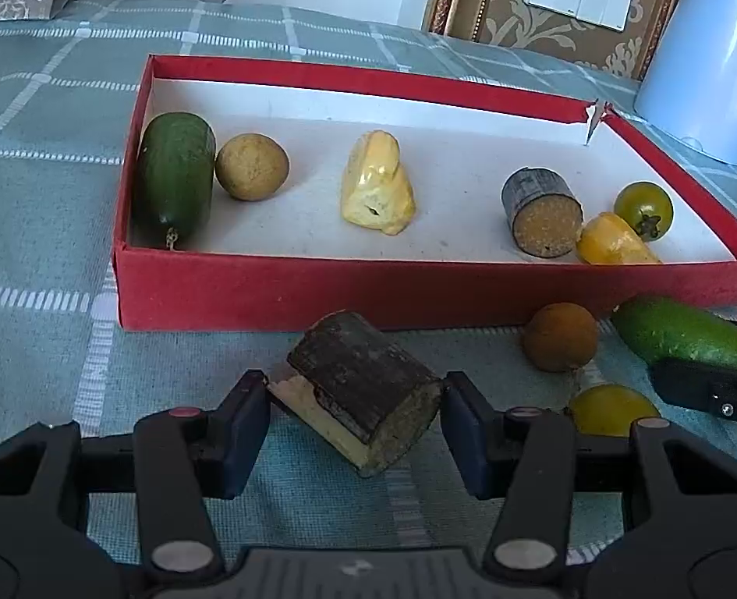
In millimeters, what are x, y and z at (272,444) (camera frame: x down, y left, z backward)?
(42, 28, -165)

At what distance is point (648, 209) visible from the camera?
0.956 ft

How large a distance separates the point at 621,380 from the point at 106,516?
0.630 ft

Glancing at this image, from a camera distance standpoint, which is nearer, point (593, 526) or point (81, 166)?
point (593, 526)

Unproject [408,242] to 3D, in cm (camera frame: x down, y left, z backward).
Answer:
(-2.5, -1.8, -25.9)

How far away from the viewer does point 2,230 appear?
0.20 metres

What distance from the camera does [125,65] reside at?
364 mm

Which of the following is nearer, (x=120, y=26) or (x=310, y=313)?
(x=310, y=313)

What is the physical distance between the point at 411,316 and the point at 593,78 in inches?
22.67

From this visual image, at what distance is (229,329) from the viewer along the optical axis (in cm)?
19.2

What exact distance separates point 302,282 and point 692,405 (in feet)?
0.51

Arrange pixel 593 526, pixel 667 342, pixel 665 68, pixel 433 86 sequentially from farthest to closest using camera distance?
pixel 665 68
pixel 433 86
pixel 667 342
pixel 593 526

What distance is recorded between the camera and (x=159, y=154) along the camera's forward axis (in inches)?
8.34

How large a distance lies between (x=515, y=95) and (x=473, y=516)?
306 mm

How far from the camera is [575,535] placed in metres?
0.16

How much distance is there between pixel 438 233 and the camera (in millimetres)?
269

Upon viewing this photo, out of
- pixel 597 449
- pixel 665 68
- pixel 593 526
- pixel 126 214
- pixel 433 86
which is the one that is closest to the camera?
pixel 597 449

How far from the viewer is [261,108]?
32.7 cm

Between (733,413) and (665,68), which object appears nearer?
(733,413)

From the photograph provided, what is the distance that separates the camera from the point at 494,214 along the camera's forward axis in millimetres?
296

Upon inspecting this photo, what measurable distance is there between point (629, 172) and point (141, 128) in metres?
0.31

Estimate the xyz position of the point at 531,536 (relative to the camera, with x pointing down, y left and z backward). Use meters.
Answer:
(0.030, -0.020, -0.068)

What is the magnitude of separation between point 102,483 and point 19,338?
0.332 ft
